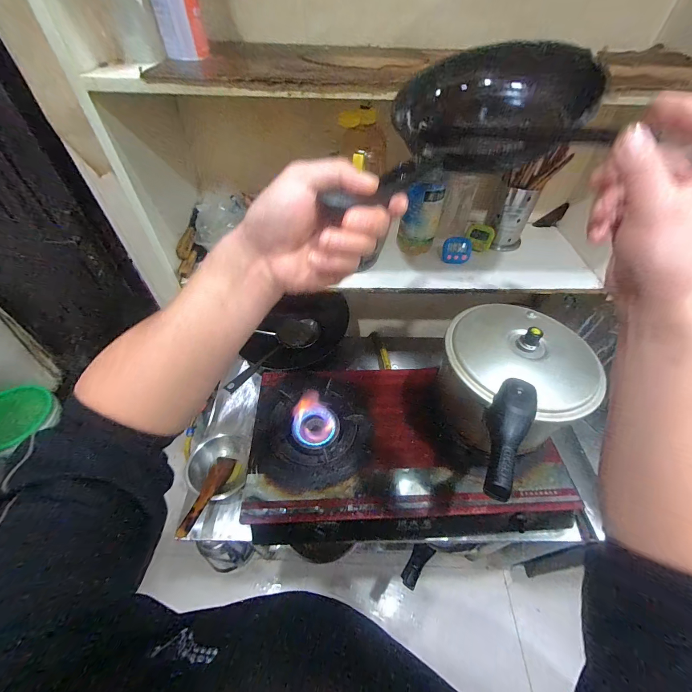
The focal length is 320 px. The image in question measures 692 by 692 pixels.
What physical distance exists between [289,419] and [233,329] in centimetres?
53.4

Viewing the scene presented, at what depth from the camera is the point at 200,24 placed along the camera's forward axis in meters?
0.48

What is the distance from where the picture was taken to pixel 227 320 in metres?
0.26

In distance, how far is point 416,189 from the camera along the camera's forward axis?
69.3 centimetres

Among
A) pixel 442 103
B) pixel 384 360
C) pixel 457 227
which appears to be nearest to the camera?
pixel 442 103

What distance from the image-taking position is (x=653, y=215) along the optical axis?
0.687 ft

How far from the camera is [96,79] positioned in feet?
1.48

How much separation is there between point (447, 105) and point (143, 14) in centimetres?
46.0

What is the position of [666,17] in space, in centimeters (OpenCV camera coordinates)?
(60.1, -61.6, 59.6)

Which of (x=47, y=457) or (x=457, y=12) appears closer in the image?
(x=47, y=457)

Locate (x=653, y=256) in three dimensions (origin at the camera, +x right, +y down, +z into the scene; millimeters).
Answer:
(207, -60, 214)

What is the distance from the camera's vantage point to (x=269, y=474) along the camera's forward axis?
0.70m

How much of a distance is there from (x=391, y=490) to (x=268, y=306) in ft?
1.87

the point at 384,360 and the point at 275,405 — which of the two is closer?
the point at 275,405

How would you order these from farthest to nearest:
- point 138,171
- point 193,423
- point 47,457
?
point 193,423, point 138,171, point 47,457

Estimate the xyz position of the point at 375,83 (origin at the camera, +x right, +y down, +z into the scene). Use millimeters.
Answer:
(42, -371, 450)

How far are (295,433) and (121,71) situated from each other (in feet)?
2.38

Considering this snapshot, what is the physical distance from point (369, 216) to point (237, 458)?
2.420 ft

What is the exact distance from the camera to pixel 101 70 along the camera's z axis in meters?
0.48

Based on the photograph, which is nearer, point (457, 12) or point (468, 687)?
point (457, 12)

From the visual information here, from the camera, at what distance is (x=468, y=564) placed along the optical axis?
1.30m

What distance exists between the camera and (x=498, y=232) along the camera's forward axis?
0.83m

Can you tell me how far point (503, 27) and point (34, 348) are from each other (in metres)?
2.16
